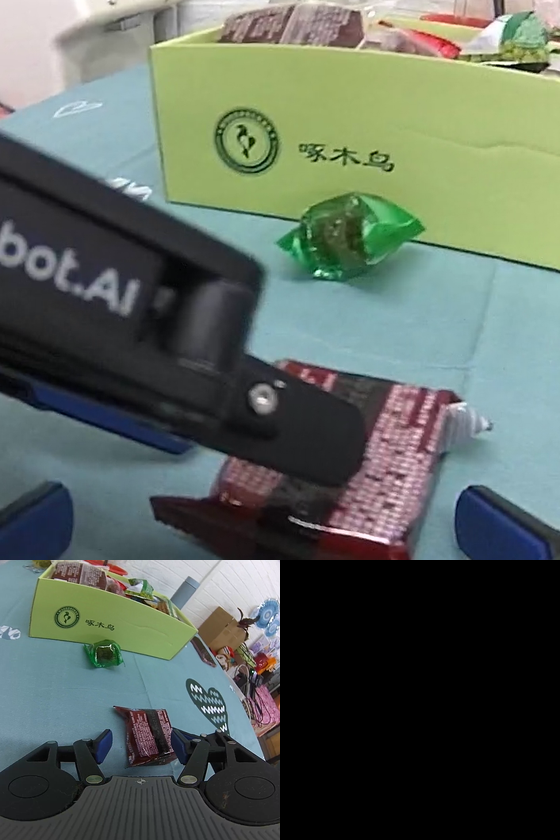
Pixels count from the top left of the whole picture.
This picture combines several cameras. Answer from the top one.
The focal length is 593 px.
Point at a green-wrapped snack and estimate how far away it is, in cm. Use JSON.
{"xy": [347, 236], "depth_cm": 24.0}
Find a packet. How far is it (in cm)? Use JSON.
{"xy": [331, 525], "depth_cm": 12.8}
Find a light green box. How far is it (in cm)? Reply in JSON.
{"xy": [450, 166], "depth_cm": 25.1}
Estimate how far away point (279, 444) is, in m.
0.10
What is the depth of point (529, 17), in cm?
26.7
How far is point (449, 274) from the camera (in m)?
0.26
